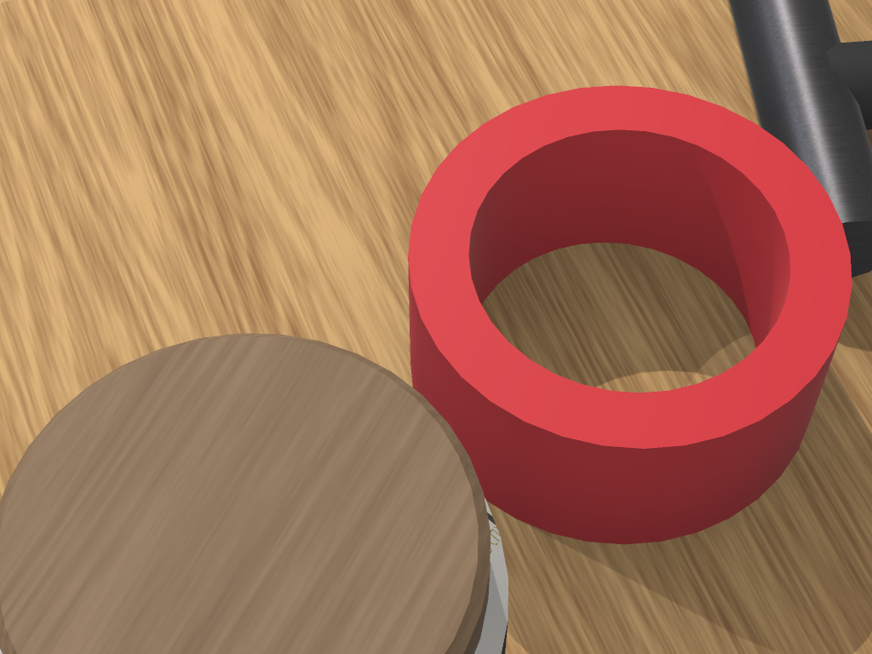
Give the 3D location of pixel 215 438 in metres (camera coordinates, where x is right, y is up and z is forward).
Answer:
(-0.036, -0.018, 0.288)

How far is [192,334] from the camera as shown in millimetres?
464

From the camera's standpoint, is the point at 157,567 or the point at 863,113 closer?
the point at 157,567

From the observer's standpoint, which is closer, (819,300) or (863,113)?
(819,300)

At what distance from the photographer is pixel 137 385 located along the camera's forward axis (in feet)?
0.96

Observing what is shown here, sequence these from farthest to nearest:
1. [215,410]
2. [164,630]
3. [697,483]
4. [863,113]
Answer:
[863,113] → [697,483] → [215,410] → [164,630]

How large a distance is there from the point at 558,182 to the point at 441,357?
71 mm

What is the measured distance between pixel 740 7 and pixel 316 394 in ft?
0.84

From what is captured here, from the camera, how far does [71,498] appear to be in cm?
28.2

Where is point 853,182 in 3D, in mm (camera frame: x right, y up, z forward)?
(108, 37, 458)

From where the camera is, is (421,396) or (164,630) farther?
(421,396)

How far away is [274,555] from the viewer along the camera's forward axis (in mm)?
277

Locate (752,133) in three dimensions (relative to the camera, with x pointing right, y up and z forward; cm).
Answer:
(7.8, 4.8, 43.9)

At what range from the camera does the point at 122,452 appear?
0.941 ft

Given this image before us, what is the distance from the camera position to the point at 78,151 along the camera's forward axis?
497 millimetres

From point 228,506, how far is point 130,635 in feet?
0.09

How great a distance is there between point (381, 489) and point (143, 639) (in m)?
0.04

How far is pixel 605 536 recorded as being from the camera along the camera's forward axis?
429 mm

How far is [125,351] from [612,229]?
0.13 metres

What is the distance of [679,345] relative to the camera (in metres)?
0.46

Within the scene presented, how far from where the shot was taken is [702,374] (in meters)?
0.46

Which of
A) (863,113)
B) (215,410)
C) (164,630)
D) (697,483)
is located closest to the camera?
(164,630)
